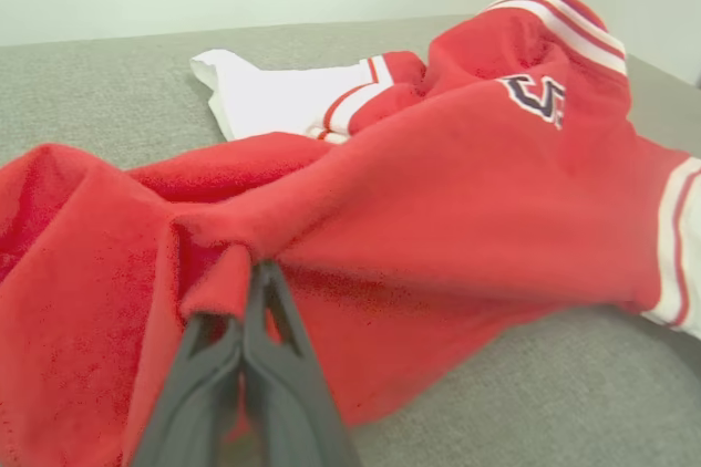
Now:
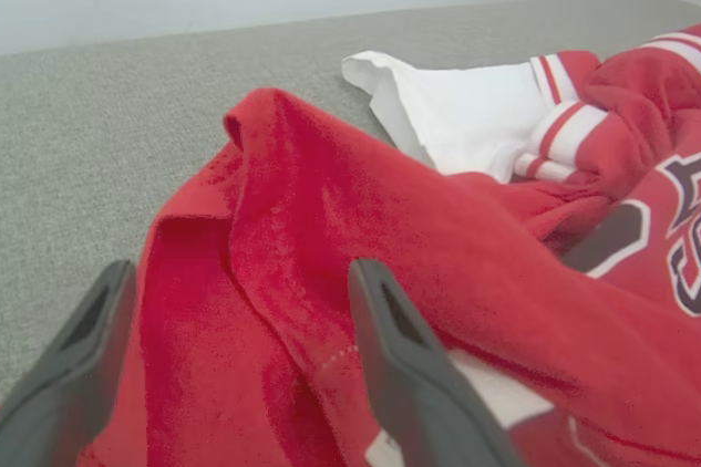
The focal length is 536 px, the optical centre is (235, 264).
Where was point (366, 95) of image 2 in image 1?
[208, 90]
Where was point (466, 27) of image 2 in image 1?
[327, 36]
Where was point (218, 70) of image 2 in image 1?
[80, 67]
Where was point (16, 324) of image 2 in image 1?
out of view
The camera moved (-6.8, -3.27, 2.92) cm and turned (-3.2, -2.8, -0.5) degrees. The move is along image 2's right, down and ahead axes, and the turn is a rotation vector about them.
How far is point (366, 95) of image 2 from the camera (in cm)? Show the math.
Same point in image 1: (208, 90)
Lens distortion: small
Without the rotation = (208, 90) rotated by (3.2, 2.8, 0.5) degrees = (236, 56)
Shift in x = 236 - 366 = -130 px
Pixels from centre = 236 - 235 = 1 px
Depth = (focal length * move right - pixels from centre * move ahead) / shift = (536 * (-6.8) - 1 * 2.92) / (-130) = (-3644.8 - 2.92) / (-130) = -3647.72 / (-130) = 28.1 cm
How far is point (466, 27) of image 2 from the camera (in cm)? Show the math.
Same point in image 1: (327, 36)
Lens distortion: small
Without the rotation = (327, 36) rotated by (3.2, 2.8, 0.5) degrees = (359, -2)
Shift in x = 359 - 466 = -107 px
Pixels from centre = 359 - 235 = 124 px
Depth = (focal length * move right - pixels from centre * move ahead) / shift = (536 * (-6.8) - 124 * 2.92) / (-107) = (-3644.8 - 362.08) / (-107) = -4006.88 / (-107) = 37.4 cm
